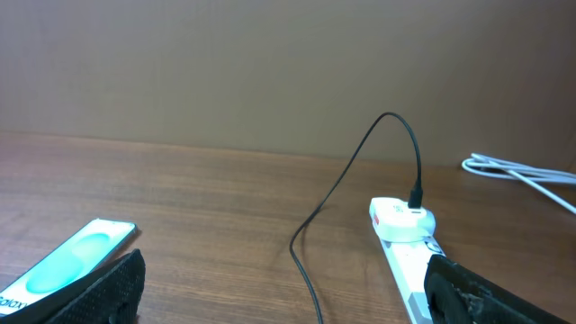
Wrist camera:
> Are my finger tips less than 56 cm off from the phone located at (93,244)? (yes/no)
yes
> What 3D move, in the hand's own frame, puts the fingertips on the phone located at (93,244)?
left 23.7 cm / down 16.9 cm / forward 20.7 cm
